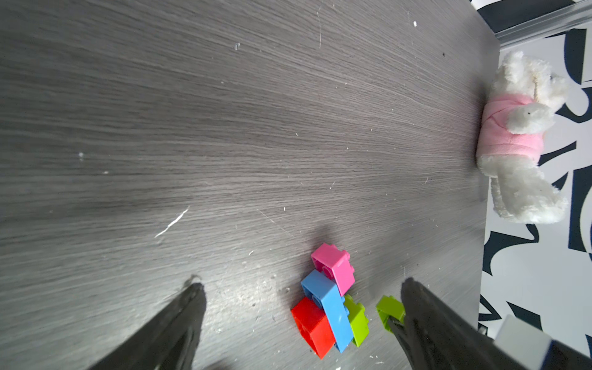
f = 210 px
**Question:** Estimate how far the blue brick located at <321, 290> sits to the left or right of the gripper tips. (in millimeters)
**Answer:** Right 19 millimeters.

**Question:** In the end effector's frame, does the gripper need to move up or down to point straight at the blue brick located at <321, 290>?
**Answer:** Down.

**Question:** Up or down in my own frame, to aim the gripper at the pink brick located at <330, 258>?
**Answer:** Down.

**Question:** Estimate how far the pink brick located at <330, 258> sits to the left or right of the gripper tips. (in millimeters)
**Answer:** Right 28 millimeters.

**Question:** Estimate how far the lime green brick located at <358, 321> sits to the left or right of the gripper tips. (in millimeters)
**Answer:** Right 56 millimeters.

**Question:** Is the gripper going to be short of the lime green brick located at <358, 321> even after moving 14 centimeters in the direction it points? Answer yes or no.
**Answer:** No.

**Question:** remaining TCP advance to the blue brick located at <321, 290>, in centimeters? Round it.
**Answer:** 6 centimeters.

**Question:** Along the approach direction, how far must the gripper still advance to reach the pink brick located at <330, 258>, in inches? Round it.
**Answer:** 3 inches.

